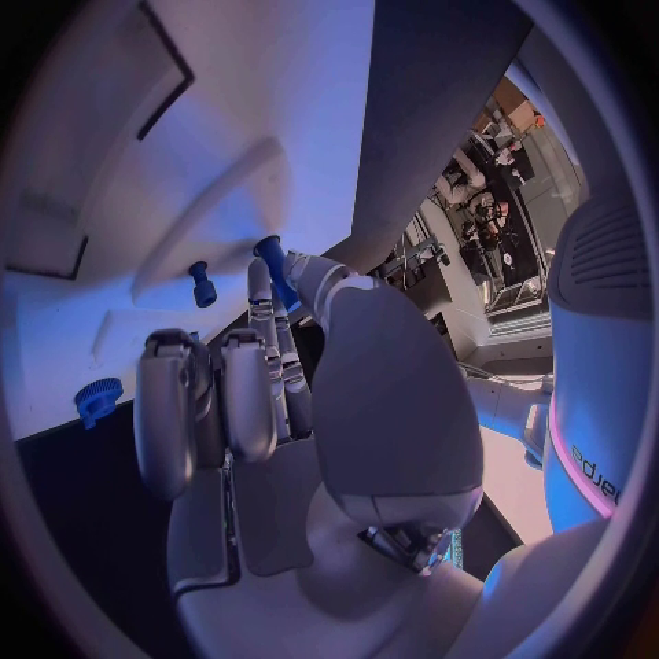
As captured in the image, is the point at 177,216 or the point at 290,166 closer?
the point at 177,216

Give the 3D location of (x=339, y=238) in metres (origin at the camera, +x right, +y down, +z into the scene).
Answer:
(0.019, -0.089, 0.216)

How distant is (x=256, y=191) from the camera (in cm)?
8.1

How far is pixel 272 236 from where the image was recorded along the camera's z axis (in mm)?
122

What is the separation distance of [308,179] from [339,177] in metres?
0.03

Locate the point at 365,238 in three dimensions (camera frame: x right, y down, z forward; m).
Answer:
(0.067, -0.118, 0.282)

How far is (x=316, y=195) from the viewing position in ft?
0.40

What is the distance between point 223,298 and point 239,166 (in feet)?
0.37

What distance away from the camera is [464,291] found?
2648 mm

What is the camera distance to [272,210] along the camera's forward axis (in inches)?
4.05

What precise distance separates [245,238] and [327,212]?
0.08 metres

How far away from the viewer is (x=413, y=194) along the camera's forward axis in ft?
0.72

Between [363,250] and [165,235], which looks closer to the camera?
[165,235]

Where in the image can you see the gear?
[98,398]

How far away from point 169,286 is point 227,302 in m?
0.08

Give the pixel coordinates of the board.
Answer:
(275,83)

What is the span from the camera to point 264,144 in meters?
0.07

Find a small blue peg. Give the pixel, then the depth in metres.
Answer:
(273,268), 0.123 metres

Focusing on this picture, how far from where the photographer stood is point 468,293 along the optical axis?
8.637 feet

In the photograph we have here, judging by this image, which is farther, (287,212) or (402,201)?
(402,201)
